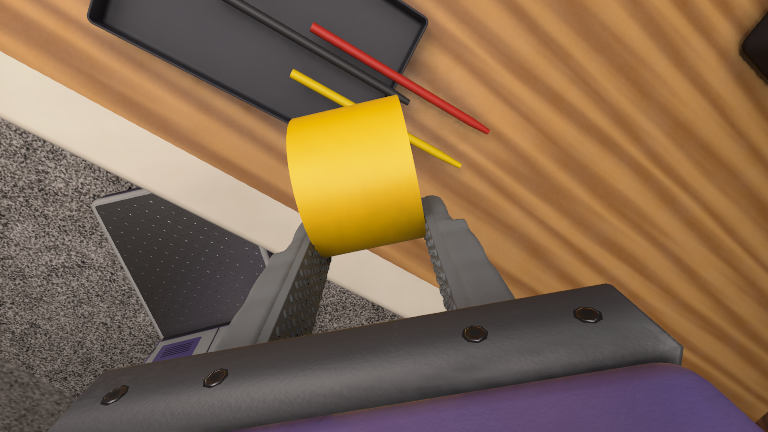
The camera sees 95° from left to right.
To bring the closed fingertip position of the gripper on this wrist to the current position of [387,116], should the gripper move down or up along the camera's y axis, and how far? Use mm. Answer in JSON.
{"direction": "up", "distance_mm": 48}

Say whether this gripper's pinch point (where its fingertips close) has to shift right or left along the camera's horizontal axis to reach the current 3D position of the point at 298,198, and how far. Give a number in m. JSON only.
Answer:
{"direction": "left", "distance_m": 0.029}

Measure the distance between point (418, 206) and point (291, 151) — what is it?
0.057m

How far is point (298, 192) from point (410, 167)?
46 millimetres

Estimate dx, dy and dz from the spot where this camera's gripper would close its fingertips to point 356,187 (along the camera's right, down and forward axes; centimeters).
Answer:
(-0.6, -1.8, -4.2)

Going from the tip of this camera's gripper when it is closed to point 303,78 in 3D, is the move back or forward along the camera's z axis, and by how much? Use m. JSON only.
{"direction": "forward", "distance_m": 0.262}

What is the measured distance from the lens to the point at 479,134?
534 mm

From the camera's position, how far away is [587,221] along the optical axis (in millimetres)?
607

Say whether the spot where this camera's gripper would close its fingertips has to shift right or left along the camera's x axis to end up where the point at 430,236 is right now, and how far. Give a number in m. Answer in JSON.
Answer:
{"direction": "right", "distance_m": 0.024}

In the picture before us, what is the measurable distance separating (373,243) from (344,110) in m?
0.061

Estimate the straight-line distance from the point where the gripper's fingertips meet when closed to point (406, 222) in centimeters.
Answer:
3.7

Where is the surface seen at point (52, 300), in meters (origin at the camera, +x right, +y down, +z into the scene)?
(-1.413, 0.360, 1.516)

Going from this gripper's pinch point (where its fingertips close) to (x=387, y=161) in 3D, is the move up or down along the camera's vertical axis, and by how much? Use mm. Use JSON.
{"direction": "up", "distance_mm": 28}

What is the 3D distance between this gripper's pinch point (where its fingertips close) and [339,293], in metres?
1.539

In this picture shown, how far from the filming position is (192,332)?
55.67 inches

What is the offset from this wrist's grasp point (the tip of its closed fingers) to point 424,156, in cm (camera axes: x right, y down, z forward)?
(6.6, -9.6, 35.0)

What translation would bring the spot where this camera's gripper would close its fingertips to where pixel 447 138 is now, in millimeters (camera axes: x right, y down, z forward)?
(100, -122, 345)

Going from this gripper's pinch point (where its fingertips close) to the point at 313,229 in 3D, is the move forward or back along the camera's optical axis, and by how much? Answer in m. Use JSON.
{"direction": "back", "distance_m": 0.035}

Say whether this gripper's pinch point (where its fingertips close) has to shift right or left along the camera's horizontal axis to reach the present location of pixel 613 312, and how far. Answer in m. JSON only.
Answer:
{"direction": "right", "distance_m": 0.047}

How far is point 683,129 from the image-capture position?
0.571m
